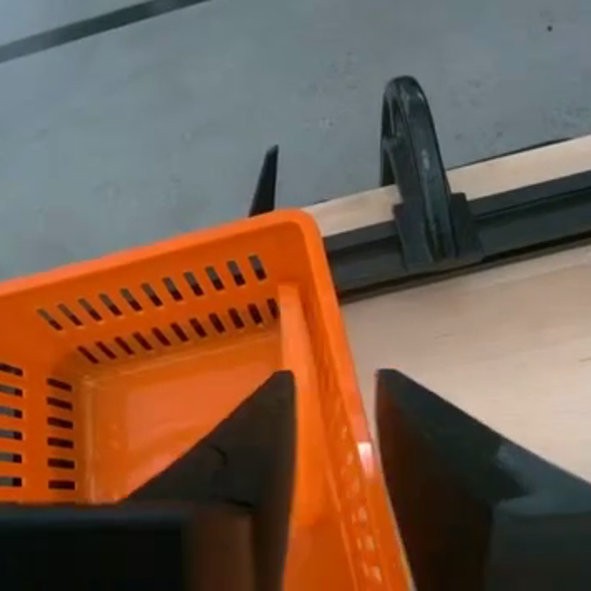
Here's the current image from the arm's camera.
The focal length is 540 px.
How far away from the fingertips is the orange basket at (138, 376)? The gap from the gripper tips to the orange basket at (138, 376) is around 11.3 cm.
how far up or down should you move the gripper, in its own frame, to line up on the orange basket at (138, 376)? The TCP, moving up or down in the end effector's frame to center on the orange basket at (138, 376), needs to go 4.0 cm down.
